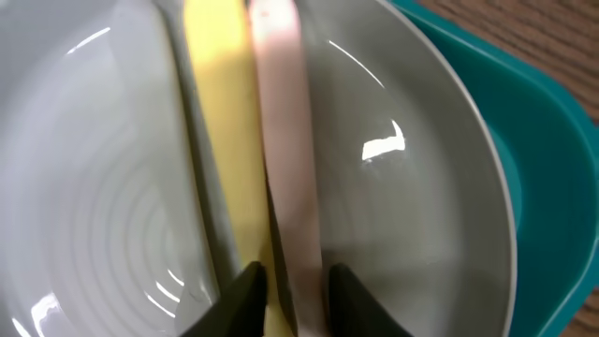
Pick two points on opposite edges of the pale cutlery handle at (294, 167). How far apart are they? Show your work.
Physical span ≈ 1.4 cm
Endpoints: (267, 170), (314, 165)
Apparent span = √((314 - 267)² + (170 - 165)²) = 47 px
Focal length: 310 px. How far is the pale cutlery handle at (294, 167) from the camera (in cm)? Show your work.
Depth = focal length × physical span / apparent span = 310 × 1.4 / 47 = 9.2 cm
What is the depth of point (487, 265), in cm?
9.1
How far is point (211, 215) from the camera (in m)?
0.098
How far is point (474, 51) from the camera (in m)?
0.081
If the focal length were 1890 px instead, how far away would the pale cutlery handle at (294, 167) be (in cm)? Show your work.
Depth = focal length × physical span / apparent span = 1890 × 1.4 / 47 = 56.3 cm
